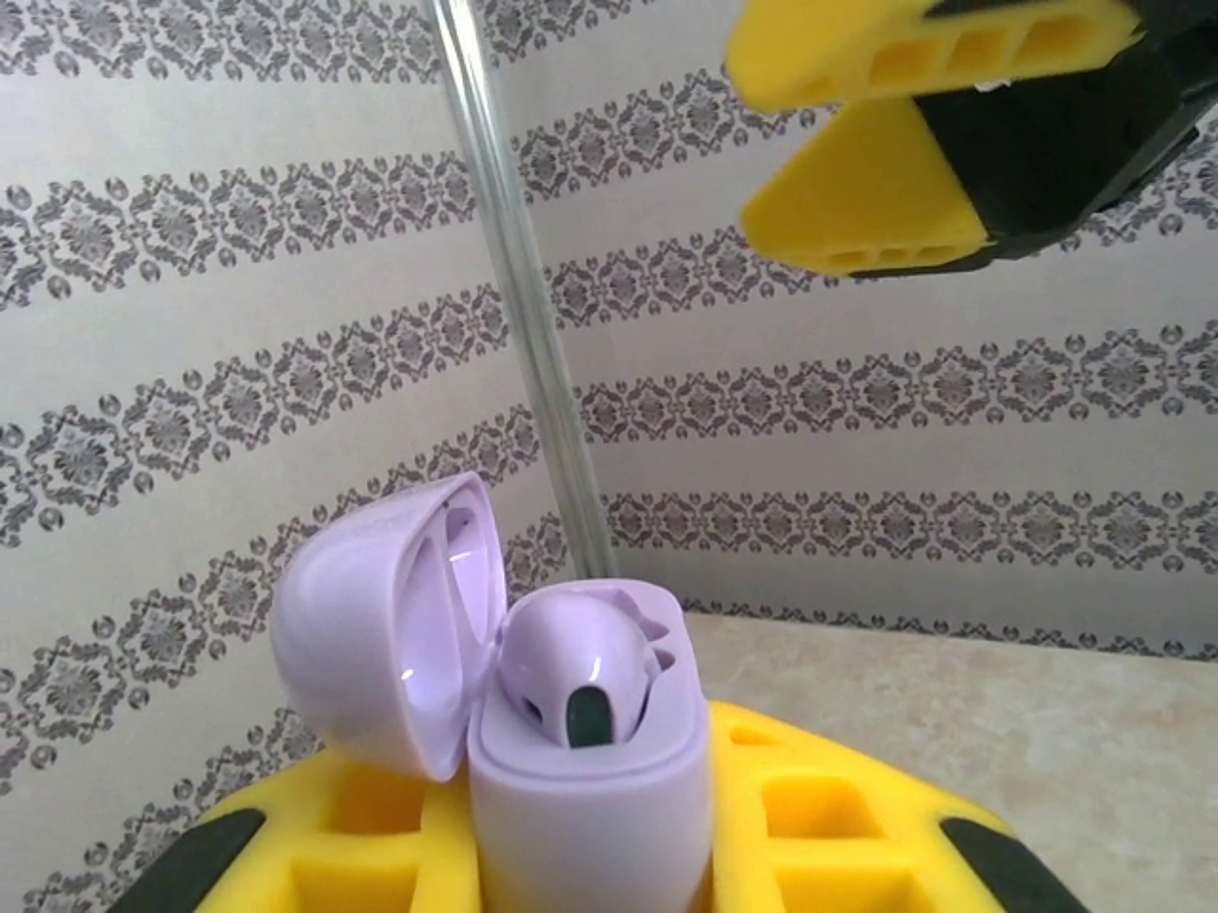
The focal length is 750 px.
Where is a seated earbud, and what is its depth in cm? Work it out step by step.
Location: (577, 660)
Edge pixels: (501, 639), (646, 698)
Apparent span = sqrt((646 - 501)^2 + (698 - 639)^2) = 157 px
Real span ≈ 1.4 cm
Distance = focal length * real span / apparent span = 750 * 1.4 / 157 = 6.7 cm
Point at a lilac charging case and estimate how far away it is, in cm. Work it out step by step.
Location: (394, 636)
Edge pixels: (350, 516), (704, 878)
Apparent span = sqrt((704 - 350)^2 + (878 - 516)^2) = 506 px
Real span ≈ 4.4 cm
Distance = focal length * real span / apparent span = 750 * 4.4 / 506 = 6.5 cm
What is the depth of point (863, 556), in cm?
73.1
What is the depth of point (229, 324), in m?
0.565
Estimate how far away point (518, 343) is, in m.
0.827
